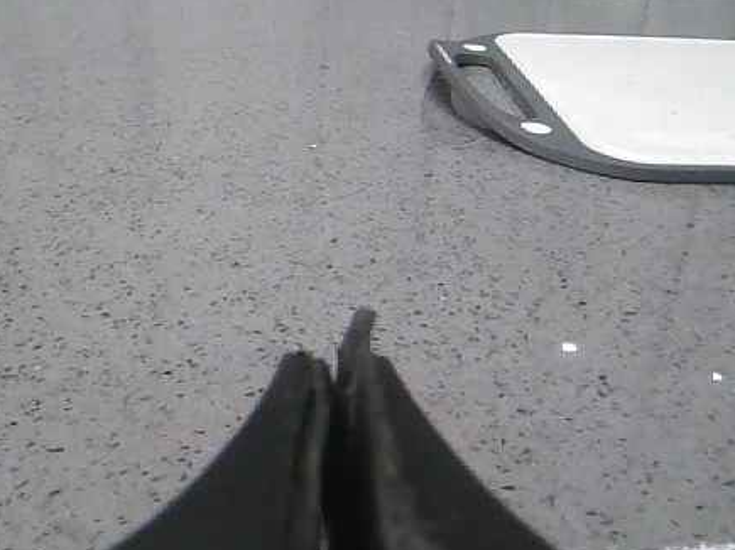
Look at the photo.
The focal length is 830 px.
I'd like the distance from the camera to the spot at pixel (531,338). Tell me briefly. 0.27 m, roughly.
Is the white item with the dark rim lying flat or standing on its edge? Lying flat
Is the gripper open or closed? Closed
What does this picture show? A dark gripper points over a speckled grey surface, with a white cutting board with a dark grey rim and handle partly in view at the upper right.
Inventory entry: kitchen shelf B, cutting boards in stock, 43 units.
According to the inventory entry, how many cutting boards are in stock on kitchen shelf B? There are 43 units in stock.
